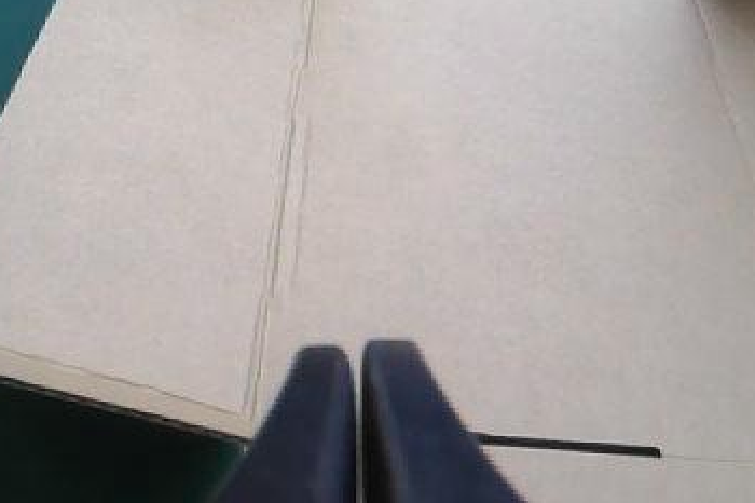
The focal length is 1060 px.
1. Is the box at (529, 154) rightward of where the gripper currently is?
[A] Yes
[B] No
[A]
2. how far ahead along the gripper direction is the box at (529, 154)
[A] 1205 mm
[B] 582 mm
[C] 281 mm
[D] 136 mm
[C]
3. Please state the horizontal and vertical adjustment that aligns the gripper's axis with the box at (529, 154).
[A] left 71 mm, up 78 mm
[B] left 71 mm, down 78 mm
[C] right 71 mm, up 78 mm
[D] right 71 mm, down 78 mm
[D]
